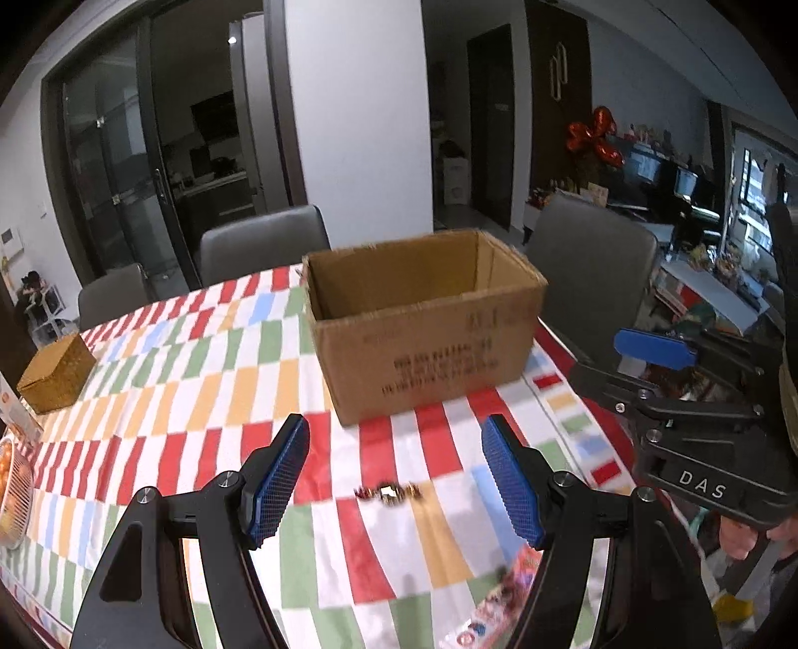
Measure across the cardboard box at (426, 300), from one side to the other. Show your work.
Real size ≈ 19.9 cm
Edges: (411, 239), (451, 398)
Size in the image = sqrt((451 - 411)^2 + (398 - 239)^2) = 164 px
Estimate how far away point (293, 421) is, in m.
0.111
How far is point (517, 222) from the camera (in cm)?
250.2
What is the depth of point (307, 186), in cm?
123.4
